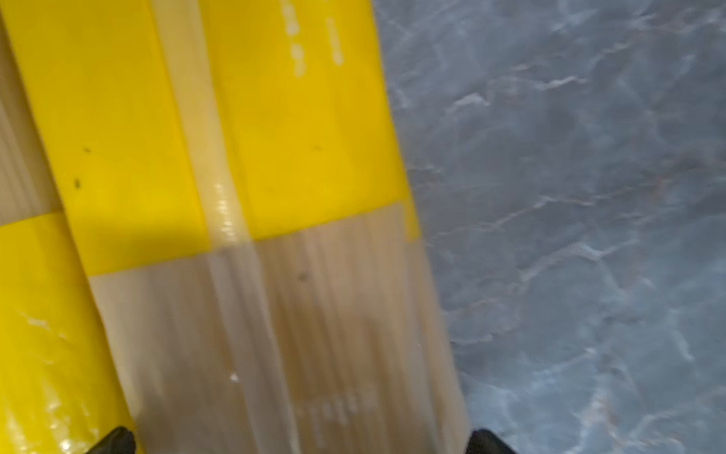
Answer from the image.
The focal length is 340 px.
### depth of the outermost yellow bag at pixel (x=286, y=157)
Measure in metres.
0.074 m.

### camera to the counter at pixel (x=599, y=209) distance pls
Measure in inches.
5.6 in.

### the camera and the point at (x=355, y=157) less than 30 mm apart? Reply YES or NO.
NO.

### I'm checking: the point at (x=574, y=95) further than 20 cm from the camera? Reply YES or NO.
NO.

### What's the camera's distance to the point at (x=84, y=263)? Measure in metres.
0.076 m.

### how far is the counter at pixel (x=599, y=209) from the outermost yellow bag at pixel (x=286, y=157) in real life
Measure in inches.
4.8 in.

